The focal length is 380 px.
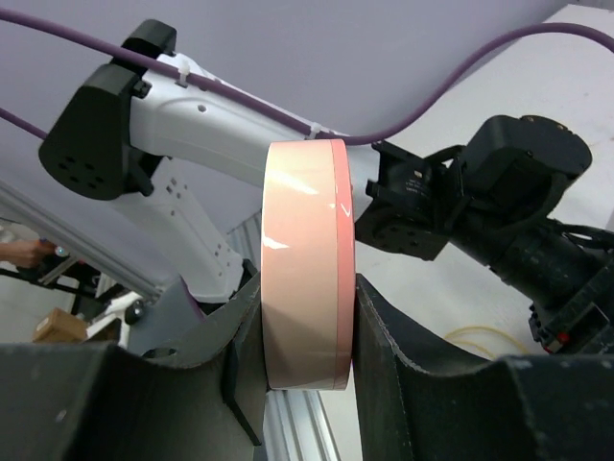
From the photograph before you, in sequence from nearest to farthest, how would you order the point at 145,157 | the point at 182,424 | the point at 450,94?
the point at 182,424, the point at 145,157, the point at 450,94

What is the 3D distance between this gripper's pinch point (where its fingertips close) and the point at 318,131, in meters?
0.165

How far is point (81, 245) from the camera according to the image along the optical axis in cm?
67.4

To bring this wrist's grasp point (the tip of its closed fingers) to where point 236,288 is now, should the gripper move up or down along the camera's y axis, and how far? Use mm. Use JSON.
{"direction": "down", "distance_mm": 48}

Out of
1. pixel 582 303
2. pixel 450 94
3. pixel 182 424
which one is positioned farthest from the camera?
pixel 450 94

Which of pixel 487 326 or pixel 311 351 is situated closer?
pixel 311 351

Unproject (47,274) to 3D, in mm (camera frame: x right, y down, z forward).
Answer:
(-976, 137, 1362)

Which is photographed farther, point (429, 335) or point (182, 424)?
point (429, 335)

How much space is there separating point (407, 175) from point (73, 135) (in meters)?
0.245

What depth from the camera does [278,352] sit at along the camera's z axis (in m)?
0.113

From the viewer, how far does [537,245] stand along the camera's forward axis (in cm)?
28.0

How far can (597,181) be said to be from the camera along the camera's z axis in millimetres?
453

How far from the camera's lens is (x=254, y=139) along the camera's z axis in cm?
26.6

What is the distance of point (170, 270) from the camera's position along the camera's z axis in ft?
2.680

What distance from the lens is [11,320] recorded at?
226.0 cm

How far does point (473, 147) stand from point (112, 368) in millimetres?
276

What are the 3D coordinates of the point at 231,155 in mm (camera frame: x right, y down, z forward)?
(-61, -60, 276)

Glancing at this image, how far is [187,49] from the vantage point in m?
0.580

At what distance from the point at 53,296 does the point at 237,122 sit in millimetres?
2886

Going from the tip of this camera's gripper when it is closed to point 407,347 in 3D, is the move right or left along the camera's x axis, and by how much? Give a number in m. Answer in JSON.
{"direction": "right", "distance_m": 0.020}

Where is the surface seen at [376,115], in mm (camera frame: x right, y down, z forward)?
(122, -238, 742)

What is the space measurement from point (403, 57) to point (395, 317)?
2.300 feet

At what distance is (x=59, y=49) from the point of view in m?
0.529

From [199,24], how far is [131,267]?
1.555 feet

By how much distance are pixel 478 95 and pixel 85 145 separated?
2.058ft

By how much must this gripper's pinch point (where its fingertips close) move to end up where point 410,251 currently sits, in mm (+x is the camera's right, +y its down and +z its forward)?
(79, -6, 158)

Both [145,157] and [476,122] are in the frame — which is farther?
[476,122]
